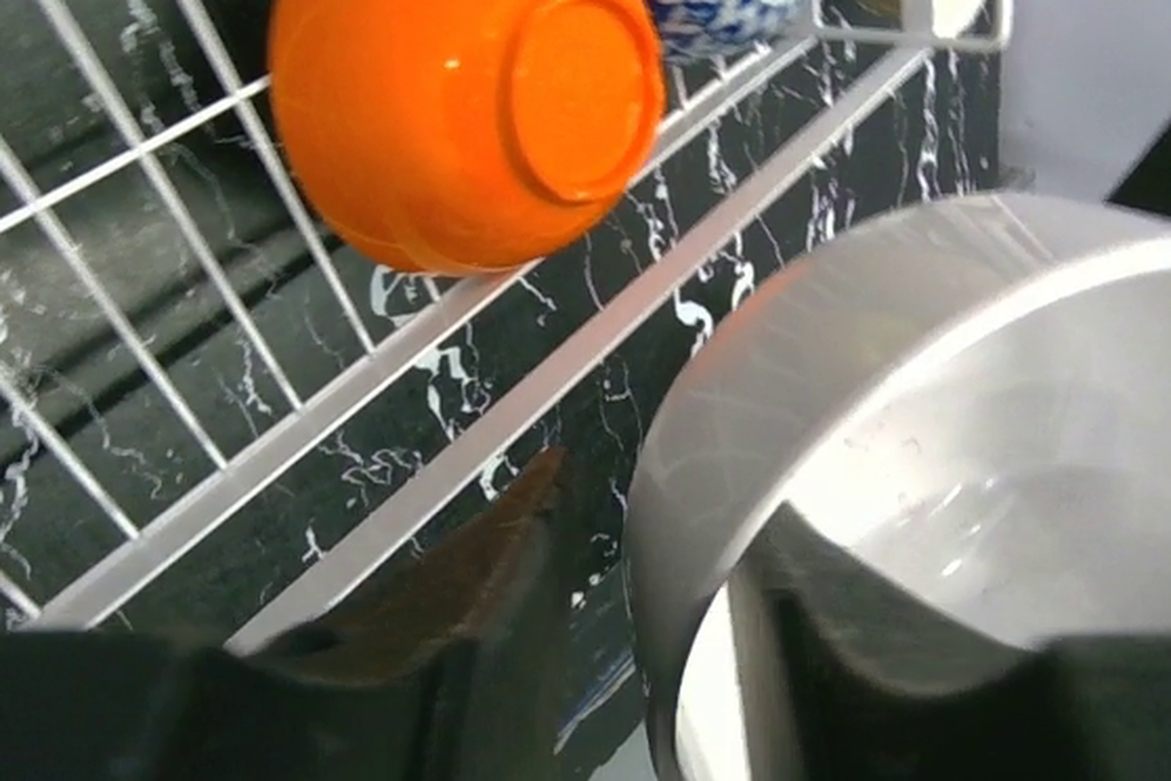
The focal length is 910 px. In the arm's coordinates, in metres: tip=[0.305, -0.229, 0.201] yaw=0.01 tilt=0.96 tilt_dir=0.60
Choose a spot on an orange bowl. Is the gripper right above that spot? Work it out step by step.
Orange bowl: at (462, 38)
Where the gripper would land: (156, 247)
Error right in the image ~ 0.044 m
Error up in the image ~ 0.059 m
Image right, in the arm's axes = (cos(yaw), sin(yaw)) = (cos(0.01), sin(0.01)) = (1.000, 0.010)
Image up, in the arm's axes = (-sin(yaw), cos(yaw)) = (-0.010, 1.000)
Move = error right * image right + error up * image up = 0.044 * (1.000, 0.010) + 0.059 * (-0.010, 1.000) = (0.043, 0.059) m
New position = tip + move = (0.305, -0.229) + (0.043, 0.059) = (0.348, -0.170) m
Distance to move = sqrt(0.043**2 + 0.059**2) = 0.073 m
Lined up (within 0.02 m)? 0.073 >= 0.02, so no
